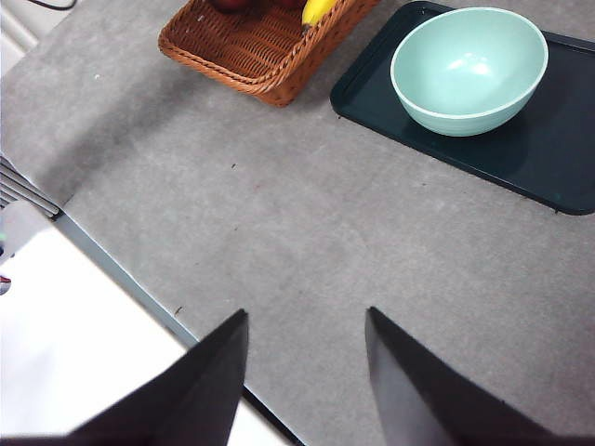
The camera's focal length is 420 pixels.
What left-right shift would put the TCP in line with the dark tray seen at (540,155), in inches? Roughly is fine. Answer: Approximately 8 inches to the right.
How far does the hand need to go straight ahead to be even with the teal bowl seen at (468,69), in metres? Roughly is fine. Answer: 0.32 metres along the approach axis.
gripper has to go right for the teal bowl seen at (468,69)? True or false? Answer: True.
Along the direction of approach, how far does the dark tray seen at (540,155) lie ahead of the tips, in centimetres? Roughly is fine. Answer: 24 centimetres forward.
